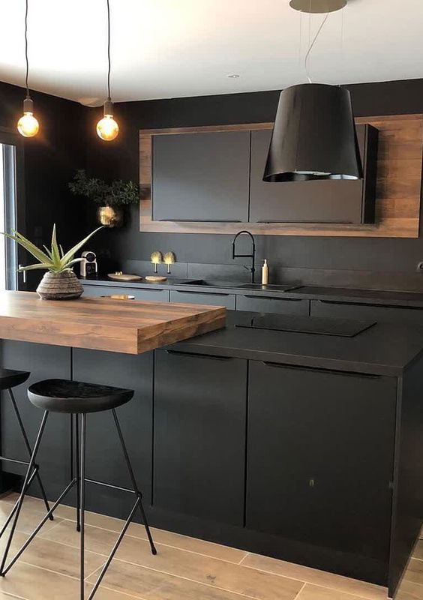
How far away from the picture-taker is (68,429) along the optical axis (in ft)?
10.6

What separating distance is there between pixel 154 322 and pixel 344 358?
800 millimetres

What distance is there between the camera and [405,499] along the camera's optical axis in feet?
8.76

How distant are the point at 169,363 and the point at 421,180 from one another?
293 centimetres

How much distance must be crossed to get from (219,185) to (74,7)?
7.05 ft

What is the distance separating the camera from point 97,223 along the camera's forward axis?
623 centimetres

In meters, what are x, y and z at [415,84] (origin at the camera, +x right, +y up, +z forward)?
(1.56, 1.65, 4.91)

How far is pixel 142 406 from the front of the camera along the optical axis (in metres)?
3.03

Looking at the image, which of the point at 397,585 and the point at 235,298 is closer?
the point at 397,585

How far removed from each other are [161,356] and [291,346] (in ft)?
1.98

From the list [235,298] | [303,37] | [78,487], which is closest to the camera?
[78,487]

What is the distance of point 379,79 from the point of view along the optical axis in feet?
16.2

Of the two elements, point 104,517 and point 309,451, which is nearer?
point 309,451

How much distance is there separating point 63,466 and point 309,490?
1.29 m

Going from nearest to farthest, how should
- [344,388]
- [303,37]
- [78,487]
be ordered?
[344,388] → [78,487] → [303,37]

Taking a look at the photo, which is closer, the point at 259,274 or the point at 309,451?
the point at 309,451

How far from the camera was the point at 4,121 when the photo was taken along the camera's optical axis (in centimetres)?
522

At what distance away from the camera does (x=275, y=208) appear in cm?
512

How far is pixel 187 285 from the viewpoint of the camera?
5.28 metres

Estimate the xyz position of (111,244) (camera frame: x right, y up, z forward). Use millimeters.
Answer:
(-978, 539, 6266)

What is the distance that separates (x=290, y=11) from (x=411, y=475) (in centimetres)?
241

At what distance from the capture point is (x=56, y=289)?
3.35 metres

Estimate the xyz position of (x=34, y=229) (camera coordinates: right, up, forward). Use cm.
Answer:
(-157, 62, 566)
